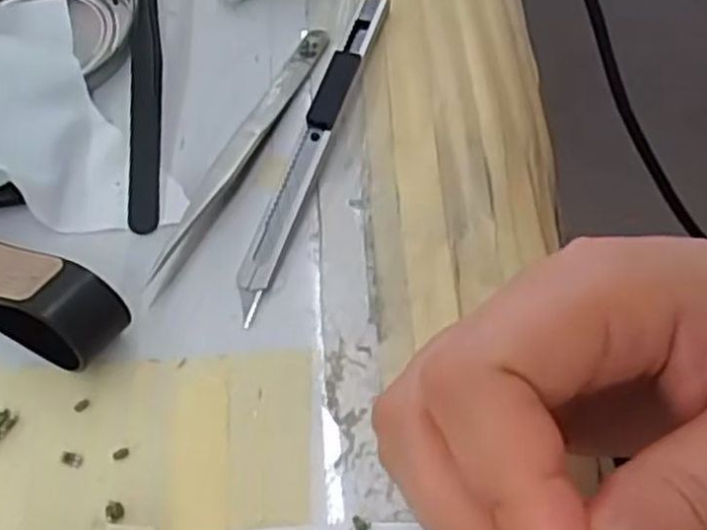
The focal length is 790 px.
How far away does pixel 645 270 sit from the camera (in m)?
0.153

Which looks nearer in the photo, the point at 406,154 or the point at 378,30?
the point at 406,154

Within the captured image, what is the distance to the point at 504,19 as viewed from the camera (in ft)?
1.023

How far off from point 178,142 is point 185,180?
0.019 m

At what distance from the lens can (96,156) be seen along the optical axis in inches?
10.76

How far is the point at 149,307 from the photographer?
24.4 cm

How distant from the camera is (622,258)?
15.5 cm

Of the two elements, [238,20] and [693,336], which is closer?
[693,336]

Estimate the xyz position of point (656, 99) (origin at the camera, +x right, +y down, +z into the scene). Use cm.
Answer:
(58.1, -32.1, 152.9)

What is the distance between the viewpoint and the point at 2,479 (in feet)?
0.718

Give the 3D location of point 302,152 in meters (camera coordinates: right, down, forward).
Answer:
(-0.018, -0.039, 0.270)

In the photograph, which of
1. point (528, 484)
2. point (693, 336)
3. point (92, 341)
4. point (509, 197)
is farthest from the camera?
point (509, 197)

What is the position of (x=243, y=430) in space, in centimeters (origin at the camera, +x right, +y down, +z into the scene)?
(-3.2, 4.7, 22.6)

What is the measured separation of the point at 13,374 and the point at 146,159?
0.085m

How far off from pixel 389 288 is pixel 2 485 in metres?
0.124

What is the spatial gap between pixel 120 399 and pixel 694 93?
1523 millimetres

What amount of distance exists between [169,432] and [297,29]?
0.540 feet

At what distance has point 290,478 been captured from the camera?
0.220 m

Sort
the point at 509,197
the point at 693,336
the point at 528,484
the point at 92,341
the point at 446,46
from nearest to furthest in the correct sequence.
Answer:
1. the point at 528,484
2. the point at 693,336
3. the point at 92,341
4. the point at 509,197
5. the point at 446,46

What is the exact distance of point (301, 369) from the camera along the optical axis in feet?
0.771

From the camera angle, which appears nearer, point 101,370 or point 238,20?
point 101,370

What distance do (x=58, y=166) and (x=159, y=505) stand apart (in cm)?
11.9

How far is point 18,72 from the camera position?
0.907 ft
